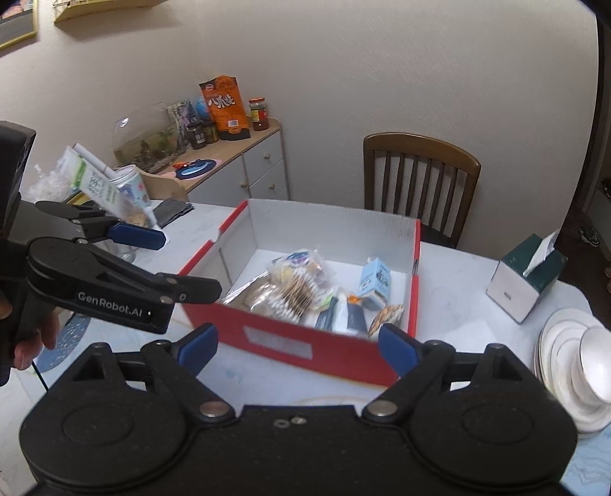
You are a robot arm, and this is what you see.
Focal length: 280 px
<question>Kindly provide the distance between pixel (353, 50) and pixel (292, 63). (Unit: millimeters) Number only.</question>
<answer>248</answer>
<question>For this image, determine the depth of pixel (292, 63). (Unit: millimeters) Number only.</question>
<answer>909</answer>
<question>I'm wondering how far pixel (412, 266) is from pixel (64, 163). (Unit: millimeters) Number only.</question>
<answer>612</answer>
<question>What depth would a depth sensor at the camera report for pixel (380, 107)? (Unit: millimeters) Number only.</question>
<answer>912</answer>
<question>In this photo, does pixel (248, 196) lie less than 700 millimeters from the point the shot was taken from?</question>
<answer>No</answer>
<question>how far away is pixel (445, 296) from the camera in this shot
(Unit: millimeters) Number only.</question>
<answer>404</answer>
